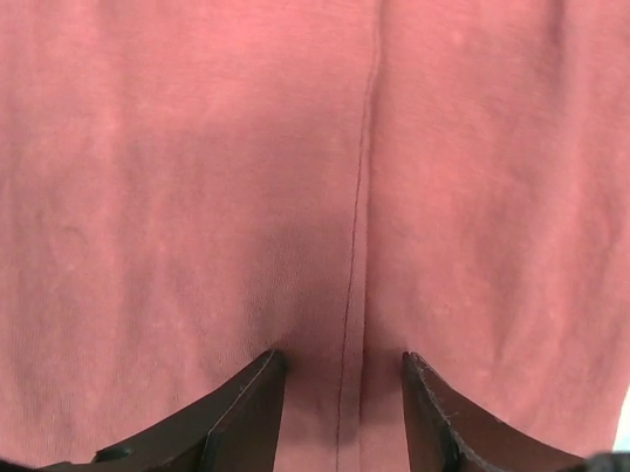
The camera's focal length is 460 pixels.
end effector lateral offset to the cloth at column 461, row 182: 3.6cm right.
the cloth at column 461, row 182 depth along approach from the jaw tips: 3.1cm.
